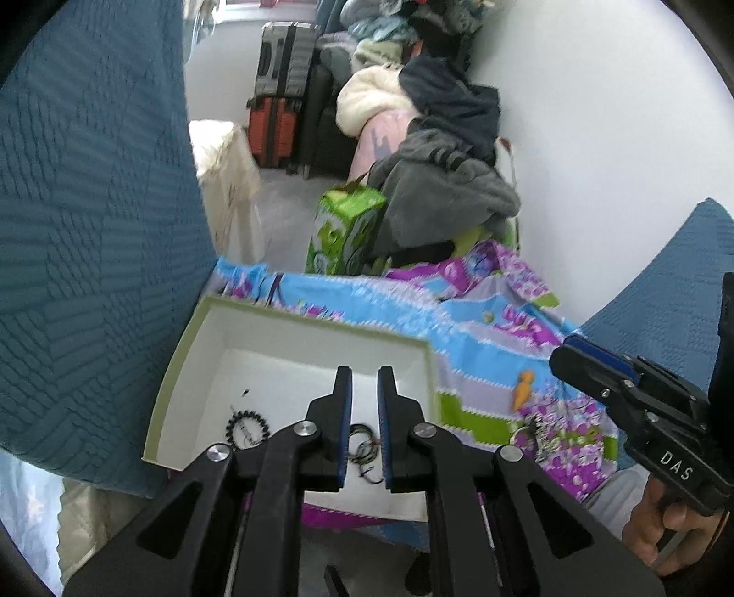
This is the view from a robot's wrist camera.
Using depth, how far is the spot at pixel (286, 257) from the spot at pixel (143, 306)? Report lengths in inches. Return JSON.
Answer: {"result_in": 34.2}
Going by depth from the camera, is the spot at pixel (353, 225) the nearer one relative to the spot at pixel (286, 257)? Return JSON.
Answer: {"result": true}
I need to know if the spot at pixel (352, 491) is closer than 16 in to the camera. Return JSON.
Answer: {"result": true}
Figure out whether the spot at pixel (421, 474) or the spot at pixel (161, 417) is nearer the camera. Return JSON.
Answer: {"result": "spot at pixel (421, 474)"}
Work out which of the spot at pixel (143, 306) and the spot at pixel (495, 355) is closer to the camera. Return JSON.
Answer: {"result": "spot at pixel (143, 306)"}
